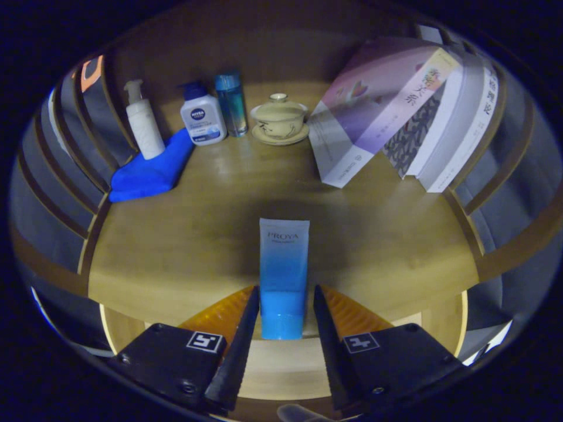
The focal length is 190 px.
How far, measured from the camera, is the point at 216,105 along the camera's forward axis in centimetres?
22.2

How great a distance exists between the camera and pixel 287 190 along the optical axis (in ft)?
0.697

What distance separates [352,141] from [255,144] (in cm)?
16.2

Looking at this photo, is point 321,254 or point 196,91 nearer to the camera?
point 321,254

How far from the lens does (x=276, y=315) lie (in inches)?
4.32

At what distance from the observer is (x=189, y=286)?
149mm

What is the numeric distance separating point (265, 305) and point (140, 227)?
193 mm

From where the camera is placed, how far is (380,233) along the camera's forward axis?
0.173m

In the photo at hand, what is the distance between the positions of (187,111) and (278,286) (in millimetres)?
277

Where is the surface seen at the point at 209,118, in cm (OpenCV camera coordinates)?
(-10.8, -15.7, 23.3)

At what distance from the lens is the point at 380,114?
124mm

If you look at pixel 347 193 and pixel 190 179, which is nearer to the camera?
pixel 347 193

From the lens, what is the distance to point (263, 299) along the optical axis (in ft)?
0.379

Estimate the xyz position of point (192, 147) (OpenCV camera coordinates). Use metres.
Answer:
(-0.152, -0.121, 0.275)

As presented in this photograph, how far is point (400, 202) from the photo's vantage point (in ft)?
0.638

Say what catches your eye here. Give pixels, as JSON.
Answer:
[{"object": "blue plastic squeeze tube", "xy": [284, 276]}]

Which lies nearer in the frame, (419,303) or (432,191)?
(419,303)

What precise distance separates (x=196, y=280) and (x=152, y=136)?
268 millimetres
